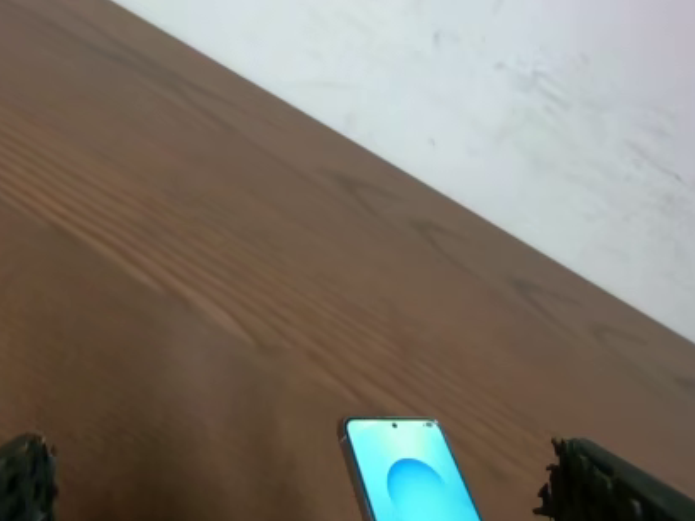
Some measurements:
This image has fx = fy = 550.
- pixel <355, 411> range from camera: 0.32 metres
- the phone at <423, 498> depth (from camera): 0.29 metres
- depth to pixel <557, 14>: 0.53 metres
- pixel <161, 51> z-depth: 0.55 metres
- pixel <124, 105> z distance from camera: 0.44 metres
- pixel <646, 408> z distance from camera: 0.50 metres
